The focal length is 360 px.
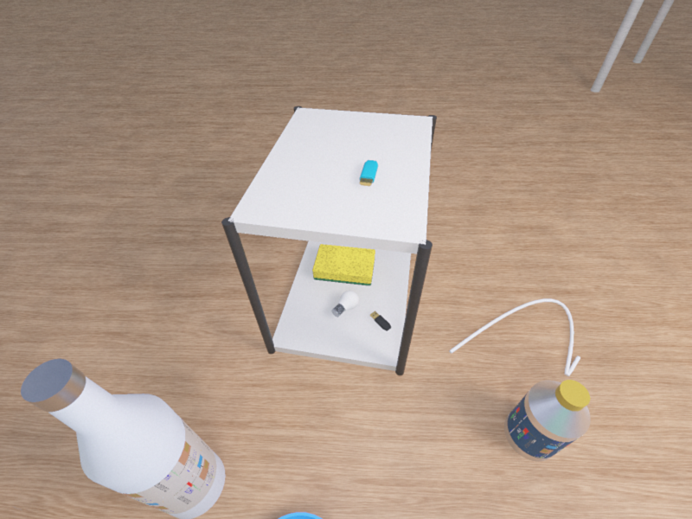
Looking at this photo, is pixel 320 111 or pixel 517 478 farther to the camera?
pixel 320 111

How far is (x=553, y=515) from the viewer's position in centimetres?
43.0

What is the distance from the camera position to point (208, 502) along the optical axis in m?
0.43

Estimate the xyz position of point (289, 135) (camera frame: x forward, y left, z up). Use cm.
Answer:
(50.4, 7.9, 17.3)

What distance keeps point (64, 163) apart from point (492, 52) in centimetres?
159.2

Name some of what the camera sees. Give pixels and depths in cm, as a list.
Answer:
- sponge [344,265]: 65.1 cm
- bottle [548,419]: 40.4 cm
- bulb [346,303]: 59.6 cm

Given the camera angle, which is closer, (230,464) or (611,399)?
(230,464)

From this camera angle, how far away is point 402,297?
634 millimetres

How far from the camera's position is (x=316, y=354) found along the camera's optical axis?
0.56 meters

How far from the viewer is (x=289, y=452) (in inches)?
18.94

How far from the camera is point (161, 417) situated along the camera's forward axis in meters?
0.32

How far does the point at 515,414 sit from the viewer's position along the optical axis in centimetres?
46.1

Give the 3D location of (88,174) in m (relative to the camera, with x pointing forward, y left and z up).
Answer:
(0.940, 0.670, 0.222)

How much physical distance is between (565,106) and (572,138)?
21.0cm

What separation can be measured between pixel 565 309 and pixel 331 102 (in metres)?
0.95

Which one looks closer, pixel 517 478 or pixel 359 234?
pixel 359 234

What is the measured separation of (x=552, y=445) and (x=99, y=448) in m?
0.46

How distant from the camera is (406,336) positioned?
0.47m
